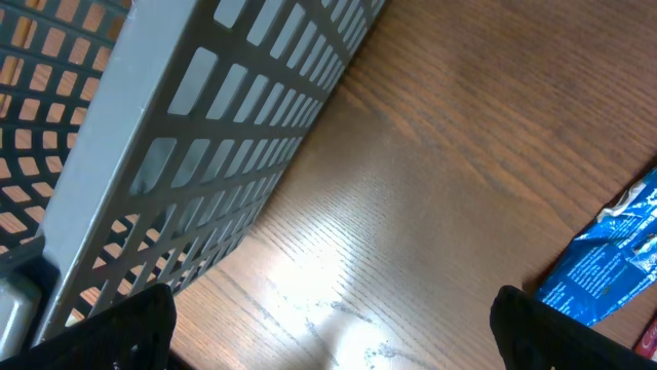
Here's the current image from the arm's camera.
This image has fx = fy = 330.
How far is it, along the gripper's heading, from the fingertips to the blue packet at <606, 270>? 0.146 m
Is the tool tip left of the blue packet at <606, 270>? Return a boolean. true
